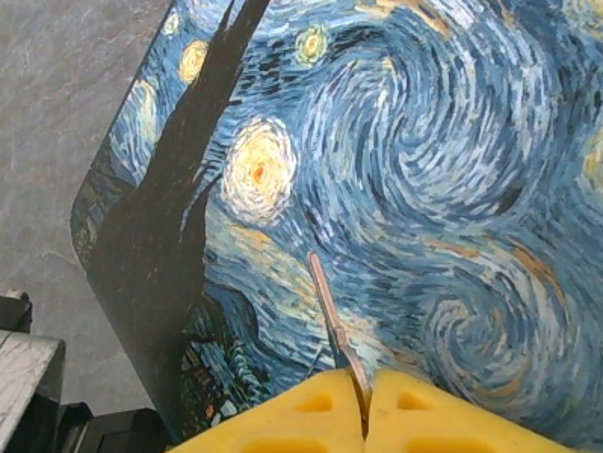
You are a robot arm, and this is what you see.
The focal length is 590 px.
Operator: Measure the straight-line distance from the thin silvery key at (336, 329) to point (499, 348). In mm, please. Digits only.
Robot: 31
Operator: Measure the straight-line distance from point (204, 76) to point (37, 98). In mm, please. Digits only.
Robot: 285
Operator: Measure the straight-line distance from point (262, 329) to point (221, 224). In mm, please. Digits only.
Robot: 26
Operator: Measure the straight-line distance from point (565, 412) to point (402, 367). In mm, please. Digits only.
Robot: 28
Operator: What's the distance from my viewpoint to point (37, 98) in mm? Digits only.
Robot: 388
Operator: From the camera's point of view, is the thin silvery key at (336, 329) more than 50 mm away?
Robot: yes
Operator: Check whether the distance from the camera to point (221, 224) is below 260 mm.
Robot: yes
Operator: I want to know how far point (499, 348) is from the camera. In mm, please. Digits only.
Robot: 90
